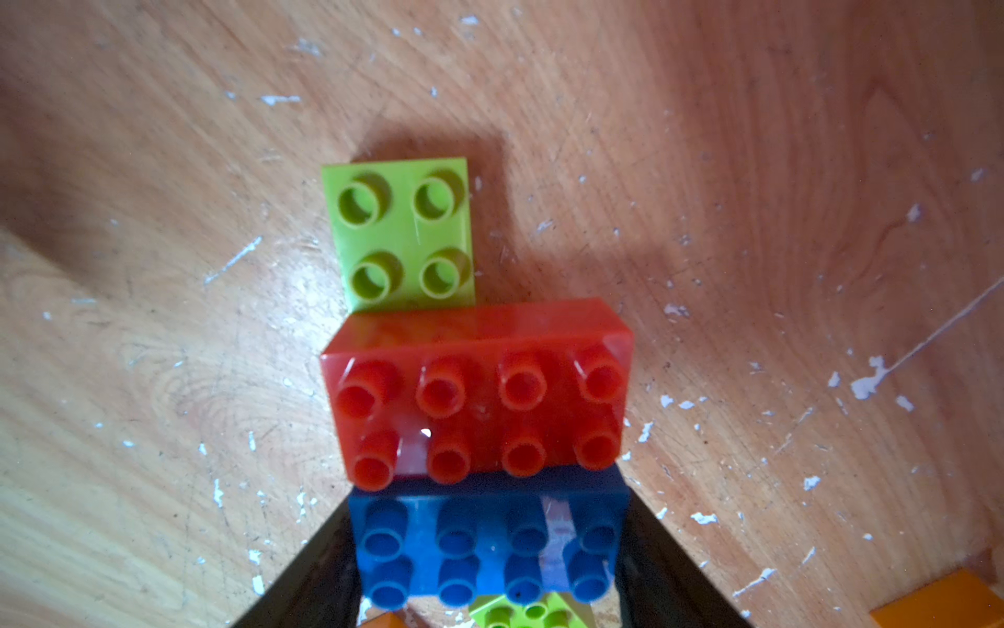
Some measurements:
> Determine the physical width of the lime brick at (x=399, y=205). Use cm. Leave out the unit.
3.2
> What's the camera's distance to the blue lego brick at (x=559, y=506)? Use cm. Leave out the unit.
8.0
